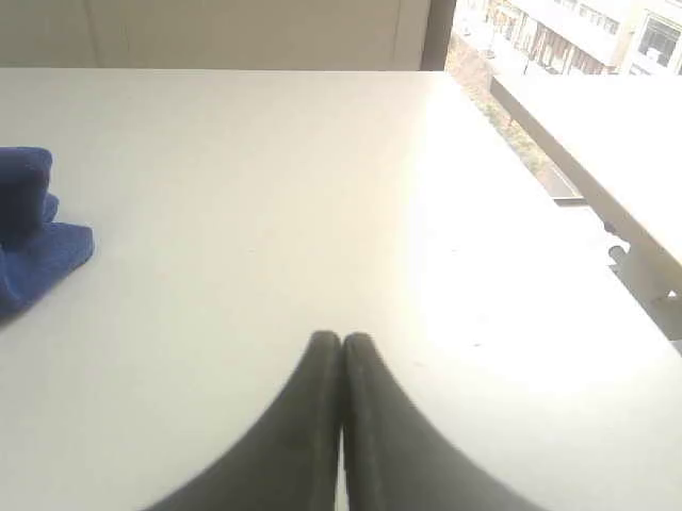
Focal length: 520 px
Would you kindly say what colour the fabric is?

dark blue

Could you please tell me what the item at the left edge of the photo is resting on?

a pale tabletop

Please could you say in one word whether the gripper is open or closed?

closed

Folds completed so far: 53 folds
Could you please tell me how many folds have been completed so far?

53 folds

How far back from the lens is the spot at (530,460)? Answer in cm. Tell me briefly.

27 centimetres.

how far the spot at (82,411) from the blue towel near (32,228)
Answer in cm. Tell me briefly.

~13 centimetres

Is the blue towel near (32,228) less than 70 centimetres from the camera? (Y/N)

Y

